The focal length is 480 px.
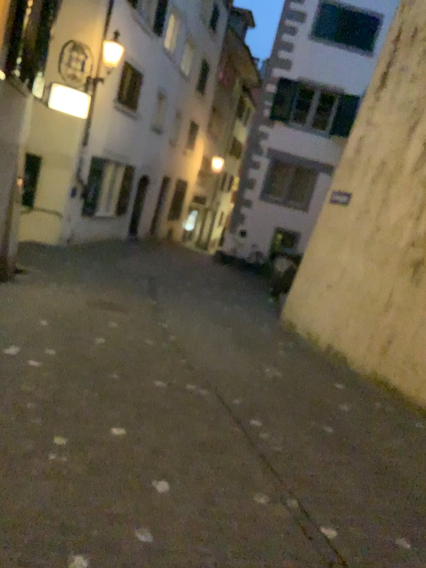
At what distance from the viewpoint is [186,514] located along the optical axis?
7.87 ft

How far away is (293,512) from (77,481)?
1.20 meters

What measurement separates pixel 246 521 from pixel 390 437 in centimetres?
230

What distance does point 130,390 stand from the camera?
402 centimetres

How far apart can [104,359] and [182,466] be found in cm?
201

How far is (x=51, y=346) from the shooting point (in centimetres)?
460

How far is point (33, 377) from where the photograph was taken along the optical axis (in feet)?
12.1

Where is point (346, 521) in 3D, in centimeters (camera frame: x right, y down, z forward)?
(76, 138, 272)

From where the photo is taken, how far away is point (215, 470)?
2.96 meters

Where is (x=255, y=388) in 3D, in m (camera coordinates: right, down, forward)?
(0.44, 1.15, 4.97)

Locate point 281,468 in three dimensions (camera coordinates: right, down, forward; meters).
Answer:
(0.47, 1.28, 3.22)

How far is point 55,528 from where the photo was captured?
2.05 m

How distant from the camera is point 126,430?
10.5 feet

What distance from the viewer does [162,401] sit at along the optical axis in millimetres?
3951

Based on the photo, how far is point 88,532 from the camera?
208cm
